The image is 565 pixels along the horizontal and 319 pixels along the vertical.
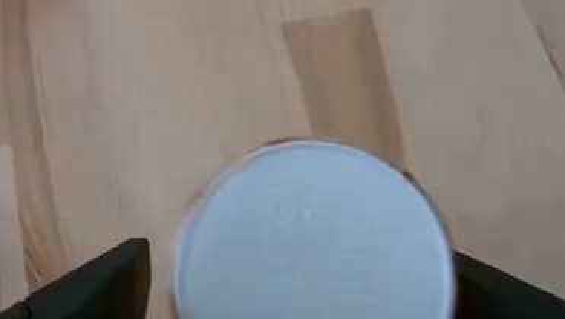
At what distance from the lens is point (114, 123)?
15.3cm

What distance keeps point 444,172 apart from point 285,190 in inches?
3.39

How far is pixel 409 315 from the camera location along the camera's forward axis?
74 millimetres

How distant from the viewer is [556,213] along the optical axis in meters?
0.150

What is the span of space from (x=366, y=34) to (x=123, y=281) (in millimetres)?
117

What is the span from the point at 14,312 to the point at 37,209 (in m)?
0.084

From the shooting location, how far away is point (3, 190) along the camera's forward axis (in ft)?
0.475

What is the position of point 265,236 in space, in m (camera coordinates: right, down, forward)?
(-0.003, 0.012, 0.079)

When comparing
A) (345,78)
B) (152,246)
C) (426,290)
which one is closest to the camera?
(426,290)

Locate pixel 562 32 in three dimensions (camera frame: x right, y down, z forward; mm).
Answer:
(91, -41, 170)

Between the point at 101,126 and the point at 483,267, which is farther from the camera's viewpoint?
the point at 101,126

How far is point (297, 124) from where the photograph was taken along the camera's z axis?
15.6 centimetres

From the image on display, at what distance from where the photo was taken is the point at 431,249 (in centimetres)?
7.7

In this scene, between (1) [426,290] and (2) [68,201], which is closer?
(1) [426,290]

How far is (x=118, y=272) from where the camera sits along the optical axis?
0.276 ft

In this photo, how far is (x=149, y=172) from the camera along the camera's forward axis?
0.149 m

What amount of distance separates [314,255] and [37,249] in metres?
0.100

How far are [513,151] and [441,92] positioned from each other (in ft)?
0.091

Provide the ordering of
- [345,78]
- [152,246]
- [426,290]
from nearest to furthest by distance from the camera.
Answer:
1. [426,290]
2. [152,246]
3. [345,78]

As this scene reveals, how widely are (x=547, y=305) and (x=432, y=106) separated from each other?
0.300 ft

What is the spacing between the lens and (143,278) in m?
0.097

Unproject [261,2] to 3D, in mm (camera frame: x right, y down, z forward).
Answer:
(-8, -53, 170)

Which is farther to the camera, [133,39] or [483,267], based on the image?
[133,39]
